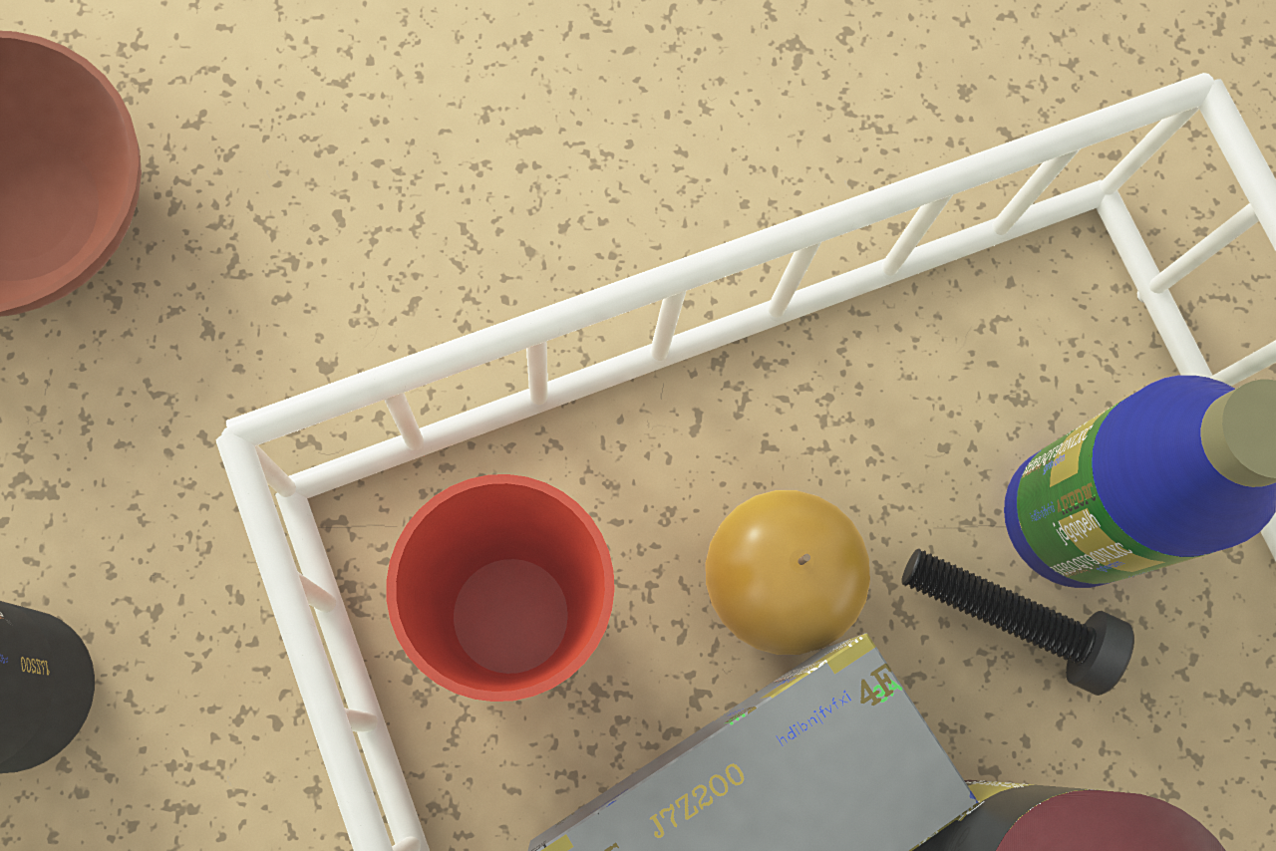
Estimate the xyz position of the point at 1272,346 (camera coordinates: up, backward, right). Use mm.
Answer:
(29, -472, 233)

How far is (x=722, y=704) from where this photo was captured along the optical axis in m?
0.493

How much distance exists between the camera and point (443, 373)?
1.360ft

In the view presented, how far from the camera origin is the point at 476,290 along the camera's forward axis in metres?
0.527

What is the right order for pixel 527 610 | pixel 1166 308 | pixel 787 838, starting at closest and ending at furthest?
pixel 787 838 → pixel 527 610 → pixel 1166 308

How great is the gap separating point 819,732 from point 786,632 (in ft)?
0.147

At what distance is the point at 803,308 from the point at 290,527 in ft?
0.720

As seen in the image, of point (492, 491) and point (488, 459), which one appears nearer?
point (492, 491)

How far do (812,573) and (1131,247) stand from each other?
211 mm

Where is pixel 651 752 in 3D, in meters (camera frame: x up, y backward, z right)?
(-0.124, -0.487, 0.005)

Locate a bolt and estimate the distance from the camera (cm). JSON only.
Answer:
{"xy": [1061, 635], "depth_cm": 48.6}

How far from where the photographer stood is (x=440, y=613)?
0.464m

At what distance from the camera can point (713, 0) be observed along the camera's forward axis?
566 millimetres

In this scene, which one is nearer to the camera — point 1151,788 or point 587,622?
point 587,622

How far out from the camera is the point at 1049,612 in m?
0.488

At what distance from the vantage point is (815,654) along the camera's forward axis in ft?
1.620

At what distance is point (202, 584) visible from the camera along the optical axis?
0.491m

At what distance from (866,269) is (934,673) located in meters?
0.164
